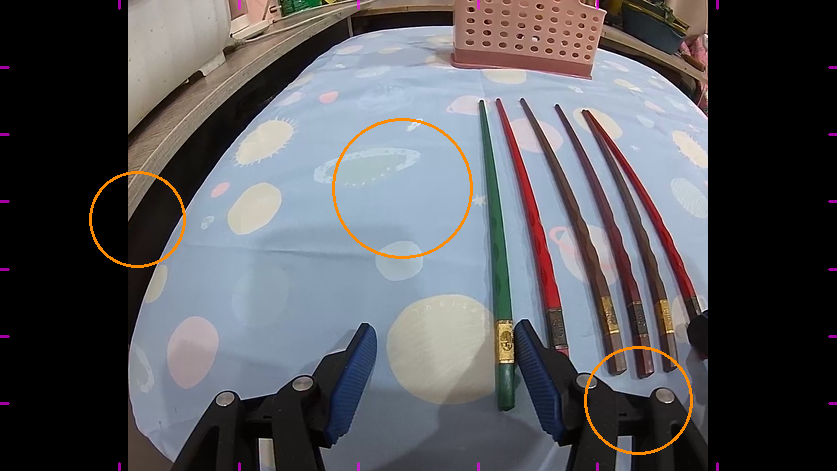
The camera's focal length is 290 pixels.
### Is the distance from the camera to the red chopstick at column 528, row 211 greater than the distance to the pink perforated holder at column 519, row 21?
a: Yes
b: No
b

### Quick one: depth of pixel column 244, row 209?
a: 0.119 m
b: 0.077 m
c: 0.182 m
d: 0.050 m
c

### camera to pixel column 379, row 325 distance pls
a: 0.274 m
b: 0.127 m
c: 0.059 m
b

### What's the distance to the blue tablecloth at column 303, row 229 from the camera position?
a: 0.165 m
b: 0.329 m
a

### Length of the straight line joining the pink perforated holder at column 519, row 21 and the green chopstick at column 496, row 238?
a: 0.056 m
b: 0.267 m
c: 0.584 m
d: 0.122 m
b

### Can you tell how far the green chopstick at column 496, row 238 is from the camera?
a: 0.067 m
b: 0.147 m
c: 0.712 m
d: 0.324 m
b

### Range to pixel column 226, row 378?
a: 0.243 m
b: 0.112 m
b

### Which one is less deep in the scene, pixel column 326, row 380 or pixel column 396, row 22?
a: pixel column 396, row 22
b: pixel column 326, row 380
b

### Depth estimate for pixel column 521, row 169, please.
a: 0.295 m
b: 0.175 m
b

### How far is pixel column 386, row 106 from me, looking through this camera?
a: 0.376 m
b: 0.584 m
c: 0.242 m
c

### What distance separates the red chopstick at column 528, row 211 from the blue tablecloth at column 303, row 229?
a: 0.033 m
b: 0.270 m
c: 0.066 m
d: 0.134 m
d

